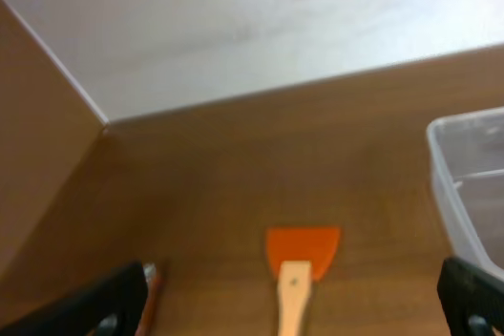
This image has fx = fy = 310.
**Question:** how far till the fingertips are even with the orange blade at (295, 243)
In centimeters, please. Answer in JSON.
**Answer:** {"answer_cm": 23.5}

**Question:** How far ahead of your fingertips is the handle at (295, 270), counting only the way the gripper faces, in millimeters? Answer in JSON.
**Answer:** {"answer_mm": 193}

